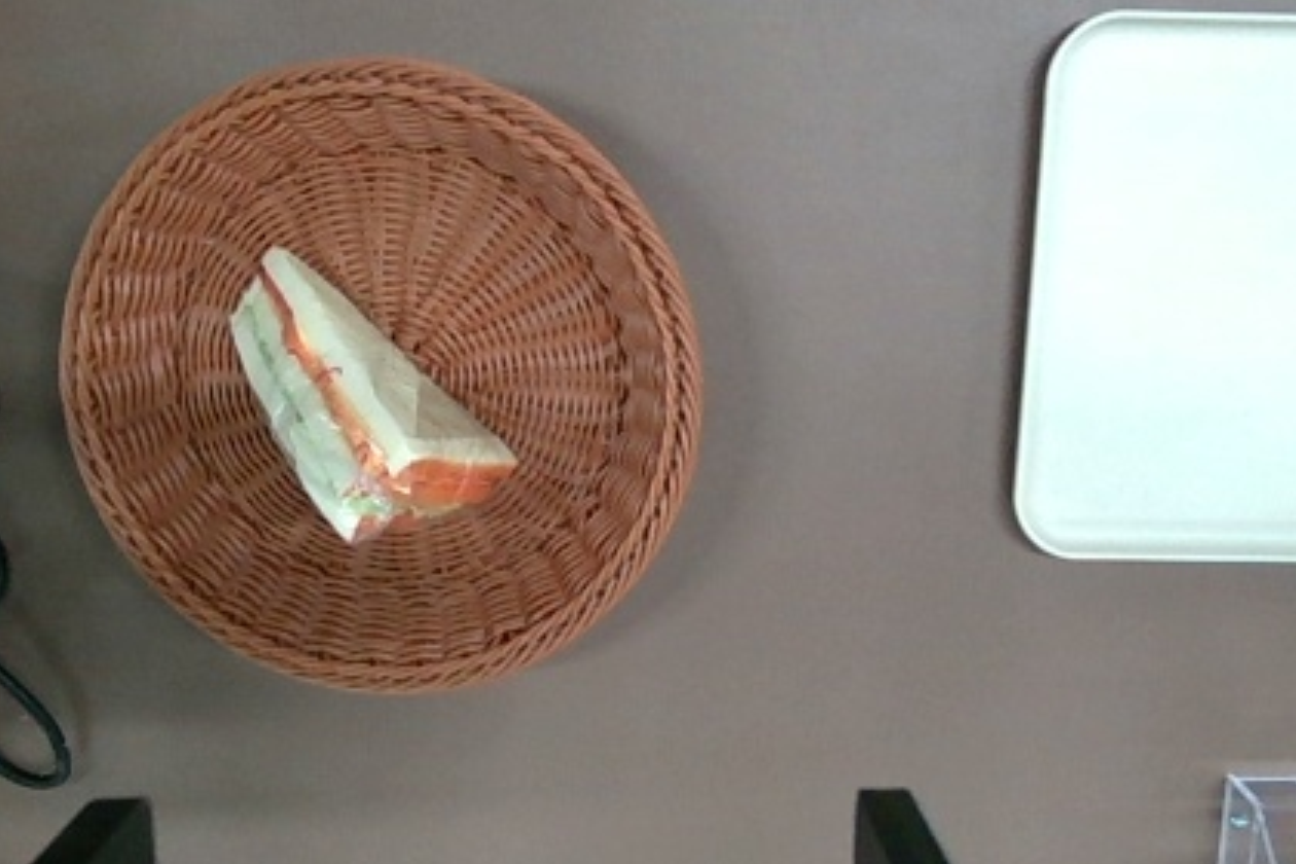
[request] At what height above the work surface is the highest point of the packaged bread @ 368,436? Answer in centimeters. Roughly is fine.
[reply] Approximately 13 cm
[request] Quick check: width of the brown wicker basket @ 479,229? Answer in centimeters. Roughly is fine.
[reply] Approximately 29 cm
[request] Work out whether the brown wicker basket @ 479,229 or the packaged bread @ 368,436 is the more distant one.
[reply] The brown wicker basket
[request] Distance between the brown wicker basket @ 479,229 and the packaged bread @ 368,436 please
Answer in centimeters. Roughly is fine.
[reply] Approximately 13 cm
